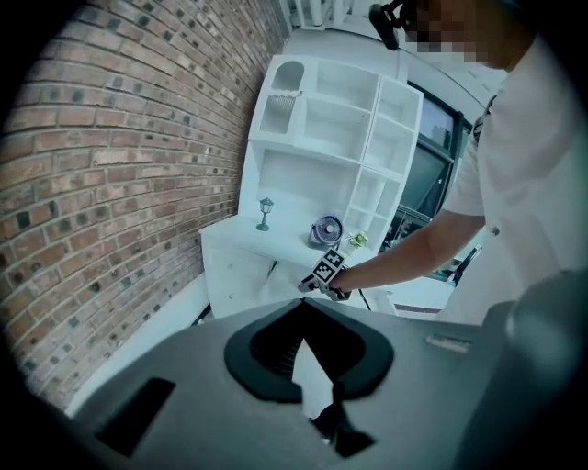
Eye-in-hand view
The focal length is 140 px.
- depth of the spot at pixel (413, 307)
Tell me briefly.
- Its depth is about 1.366 m.
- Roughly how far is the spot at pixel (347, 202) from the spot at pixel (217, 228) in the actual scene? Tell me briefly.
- Estimated: 0.792 m.
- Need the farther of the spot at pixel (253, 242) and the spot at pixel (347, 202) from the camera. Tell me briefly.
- The spot at pixel (347, 202) is farther.
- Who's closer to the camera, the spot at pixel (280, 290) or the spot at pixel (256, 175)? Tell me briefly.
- The spot at pixel (280, 290) is nearer the lens.
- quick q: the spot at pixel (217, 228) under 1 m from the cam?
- Yes
